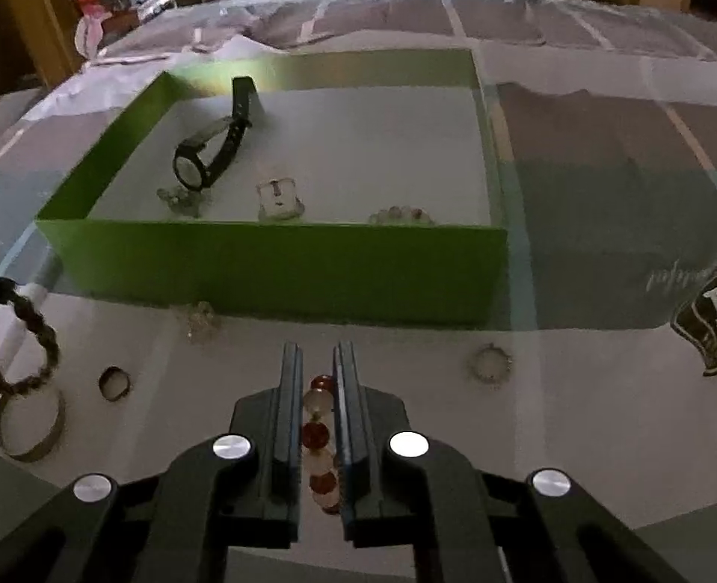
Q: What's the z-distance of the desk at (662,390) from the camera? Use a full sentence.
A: The camera is separated from the desk at (662,390) by 208 mm.
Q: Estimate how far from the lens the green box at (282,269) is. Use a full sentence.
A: In this image, the depth of the green box at (282,269) is roughly 231 mm.
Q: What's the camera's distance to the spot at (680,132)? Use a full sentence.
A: The camera's distance to the spot at (680,132) comes out to 348 mm.
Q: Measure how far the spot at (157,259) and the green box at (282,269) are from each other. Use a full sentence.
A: A straight line from the spot at (157,259) to the green box at (282,269) would be 74 mm long.
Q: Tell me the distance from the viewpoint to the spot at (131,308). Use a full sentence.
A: The spot at (131,308) appears at a camera distance of 280 mm.
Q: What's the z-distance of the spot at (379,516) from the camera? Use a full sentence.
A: Seen from the camera, the spot at (379,516) lies at a depth of 68 mm.
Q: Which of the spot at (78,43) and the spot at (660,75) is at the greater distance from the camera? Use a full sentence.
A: For the spot at (78,43) versus the spot at (660,75), the deeper object is the spot at (78,43).
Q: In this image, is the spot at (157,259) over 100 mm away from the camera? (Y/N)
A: Y
